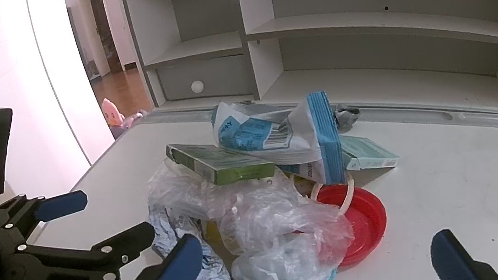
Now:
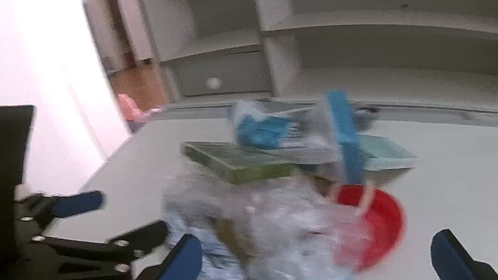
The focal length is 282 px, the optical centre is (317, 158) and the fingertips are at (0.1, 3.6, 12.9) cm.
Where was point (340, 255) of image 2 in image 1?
[323, 254]
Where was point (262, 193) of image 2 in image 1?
[245, 193]
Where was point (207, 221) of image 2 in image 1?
[191, 222]
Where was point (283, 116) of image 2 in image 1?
[264, 118]
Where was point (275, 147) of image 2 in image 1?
[258, 148]
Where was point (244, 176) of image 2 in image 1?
[227, 177]
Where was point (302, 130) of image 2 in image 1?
[283, 131]
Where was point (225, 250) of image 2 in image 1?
[210, 251]
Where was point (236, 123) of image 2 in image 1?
[219, 126]
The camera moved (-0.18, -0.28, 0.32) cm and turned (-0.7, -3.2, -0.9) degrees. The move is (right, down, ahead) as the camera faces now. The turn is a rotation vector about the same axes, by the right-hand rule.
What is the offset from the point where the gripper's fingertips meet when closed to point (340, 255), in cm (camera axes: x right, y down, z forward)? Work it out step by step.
Same point in image 1: (323, 254)
Lens distortion: small
Without the rotation = (323, 254) rotated by (0.7, 3.2, 0.9) degrees = (337, 251)
Disparity in y = 251 - 255 = -4 px, too small to triangulate
Depth by eye ~ 19.3 cm
Right of the camera ~ 1.7 cm
Down from the camera ~ 7.0 cm
Offset = (right, down, depth) - fingertips = (1.7, 7.0, 19.3) - (0.1, 3.6, 12.9) = (1.6, 3.4, 6.4) cm
Between the fingers? no
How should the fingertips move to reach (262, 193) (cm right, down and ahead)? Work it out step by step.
Same point in image 1: (245, 193)
Lens distortion: small
Without the rotation = (245, 193) rotated by (0.7, 3.2, 0.9) degrees = (261, 188)
Disparity in y = 188 - 193 = -5 px, too small to triangulate
Depth by eye ~ 20.1 cm
Right of the camera = (x - centre x) * depth / focal length = (262 - 317) * 20.1 / 282 = -3.9 cm
Down from the camera = (y - centre y) * depth / focal length = (193 - 158) * 20.1 / 282 = 2.5 cm
Offset = (right, down, depth) - fingertips = (-3.9, 2.5, 20.1) - (0.1, 3.6, 12.9) = (-4.0, -1.1, 7.2) cm
Between the fingers? no
